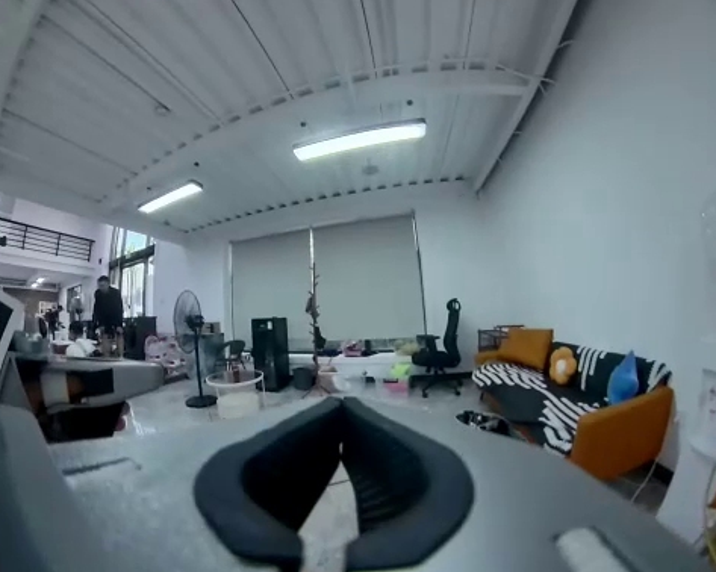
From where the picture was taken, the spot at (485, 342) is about 289 centimeters away.
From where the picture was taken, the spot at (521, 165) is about 206 centimeters away.
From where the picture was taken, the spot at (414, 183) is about 343 centimeters away.
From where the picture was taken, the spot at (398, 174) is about 315 centimeters away.
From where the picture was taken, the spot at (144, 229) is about 315 centimeters away.
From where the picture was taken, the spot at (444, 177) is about 327 centimeters away.
